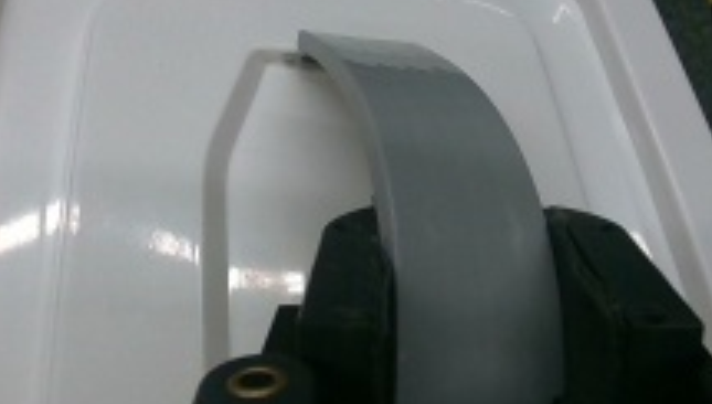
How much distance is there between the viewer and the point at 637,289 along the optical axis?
2.98 inches

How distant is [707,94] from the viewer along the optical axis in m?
1.09

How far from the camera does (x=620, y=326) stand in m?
0.07

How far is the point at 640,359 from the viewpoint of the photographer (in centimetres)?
6.9
